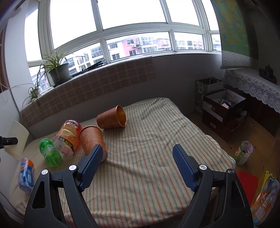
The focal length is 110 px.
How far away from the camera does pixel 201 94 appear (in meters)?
0.609

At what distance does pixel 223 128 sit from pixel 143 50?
120.2 cm

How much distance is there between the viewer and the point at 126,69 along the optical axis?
489mm

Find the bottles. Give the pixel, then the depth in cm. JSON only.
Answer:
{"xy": [49, 152], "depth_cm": 22.0}

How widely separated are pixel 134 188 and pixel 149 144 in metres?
0.120

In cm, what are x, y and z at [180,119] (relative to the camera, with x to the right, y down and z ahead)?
(13.1, 1.0, 31.9)

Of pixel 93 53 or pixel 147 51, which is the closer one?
pixel 93 53

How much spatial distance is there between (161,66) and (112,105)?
33.4cm

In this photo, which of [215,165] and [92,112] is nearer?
[215,165]

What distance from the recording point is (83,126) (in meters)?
0.410

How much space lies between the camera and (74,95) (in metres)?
0.477

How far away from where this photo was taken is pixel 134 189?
17.1cm

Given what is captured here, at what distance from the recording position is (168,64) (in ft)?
1.728

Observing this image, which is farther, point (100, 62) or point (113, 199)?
point (100, 62)

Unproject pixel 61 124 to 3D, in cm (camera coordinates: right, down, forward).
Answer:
(-44.8, 4.6, 51.8)

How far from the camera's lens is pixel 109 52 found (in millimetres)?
1067

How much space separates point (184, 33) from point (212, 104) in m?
1.323

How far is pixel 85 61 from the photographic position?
3.446 ft
